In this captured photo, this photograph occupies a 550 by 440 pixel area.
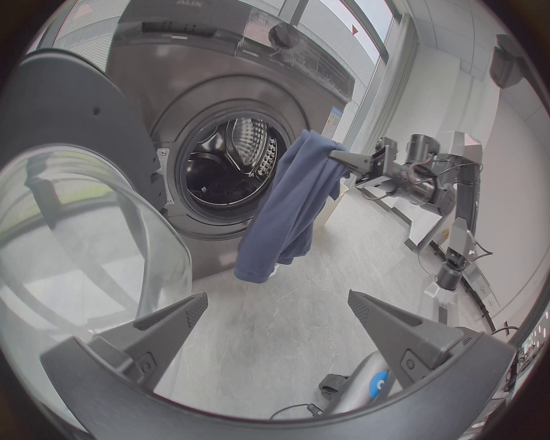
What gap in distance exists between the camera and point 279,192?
0.797ft

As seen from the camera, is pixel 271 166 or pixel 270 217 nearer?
pixel 270 217

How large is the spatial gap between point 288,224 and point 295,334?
0.516 meters

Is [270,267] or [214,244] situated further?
[214,244]

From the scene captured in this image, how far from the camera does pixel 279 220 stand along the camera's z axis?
0.254 metres

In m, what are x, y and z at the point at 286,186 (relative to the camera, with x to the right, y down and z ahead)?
(0.020, -0.054, 0.238)

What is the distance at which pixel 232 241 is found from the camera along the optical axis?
512 mm

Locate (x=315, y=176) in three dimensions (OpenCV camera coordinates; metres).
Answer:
(0.065, -0.068, 0.229)

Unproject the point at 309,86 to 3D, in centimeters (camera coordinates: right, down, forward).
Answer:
(8.2, -31.5, 27.2)

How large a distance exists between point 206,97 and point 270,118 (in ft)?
0.483

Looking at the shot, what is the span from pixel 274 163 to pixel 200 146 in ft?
0.962

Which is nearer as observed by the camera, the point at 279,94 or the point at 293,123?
the point at 279,94

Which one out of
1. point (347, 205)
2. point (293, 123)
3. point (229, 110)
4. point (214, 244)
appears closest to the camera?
point (229, 110)

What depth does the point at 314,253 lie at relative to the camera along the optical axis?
886 millimetres

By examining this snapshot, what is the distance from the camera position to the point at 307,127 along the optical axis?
36.4 cm

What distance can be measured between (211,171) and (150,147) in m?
0.448

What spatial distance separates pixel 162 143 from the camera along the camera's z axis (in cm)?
21.4

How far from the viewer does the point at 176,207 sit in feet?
1.037

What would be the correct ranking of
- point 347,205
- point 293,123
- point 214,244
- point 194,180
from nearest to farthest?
point 293,123 → point 214,244 → point 194,180 → point 347,205

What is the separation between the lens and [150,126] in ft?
0.588

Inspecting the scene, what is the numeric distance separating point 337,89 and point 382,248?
1.358 m

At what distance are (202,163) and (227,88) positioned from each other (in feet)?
1.300

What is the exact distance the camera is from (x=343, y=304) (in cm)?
65.8
